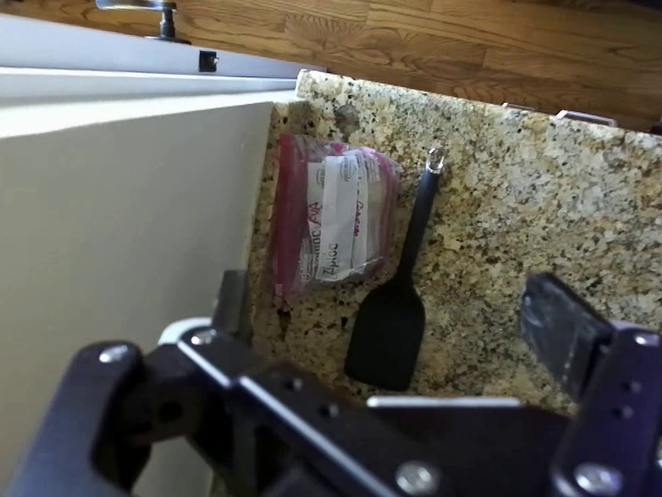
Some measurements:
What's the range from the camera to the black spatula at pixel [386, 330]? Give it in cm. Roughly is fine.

75 cm

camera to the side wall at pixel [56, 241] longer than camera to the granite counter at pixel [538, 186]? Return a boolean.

False

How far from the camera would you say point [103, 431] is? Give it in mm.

84 mm

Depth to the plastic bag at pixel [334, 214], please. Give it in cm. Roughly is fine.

64 cm

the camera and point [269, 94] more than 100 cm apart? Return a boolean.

False

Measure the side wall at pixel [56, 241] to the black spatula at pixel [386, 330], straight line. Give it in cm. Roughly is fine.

55 cm

